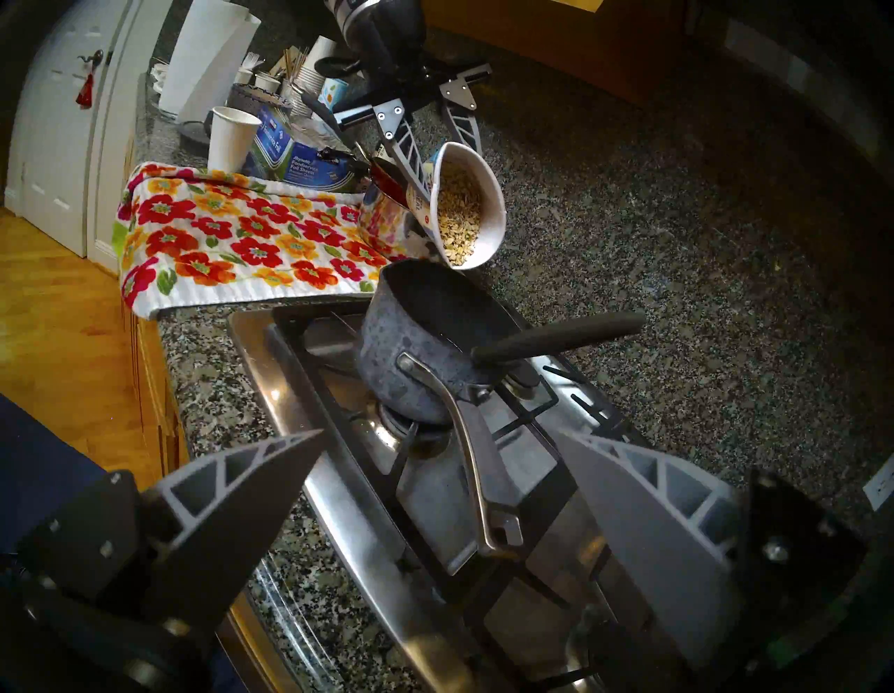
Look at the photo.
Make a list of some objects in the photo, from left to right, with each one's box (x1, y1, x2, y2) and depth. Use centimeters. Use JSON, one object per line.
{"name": "floral towel", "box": [113, 162, 411, 318], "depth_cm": 37.2}
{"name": "paper towel roll", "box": [159, 0, 261, 122], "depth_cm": 59.8}
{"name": "white paper cup", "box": [208, 107, 261, 173], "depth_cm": 49.8}
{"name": "stainless steel gas stove", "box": [230, 297, 679, 691], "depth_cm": 24.9}
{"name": "blue cardboard box", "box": [246, 107, 357, 192], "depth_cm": 64.4}
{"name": "white paper cup", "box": [255, 73, 280, 94], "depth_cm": 103.2}
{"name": "white paper cup", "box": [303, 35, 337, 74], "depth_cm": 85.8}
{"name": "gray saucepan", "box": [355, 260, 644, 558], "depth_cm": 25.8}
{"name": "white paper cup", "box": [407, 141, 506, 270], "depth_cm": 30.5}

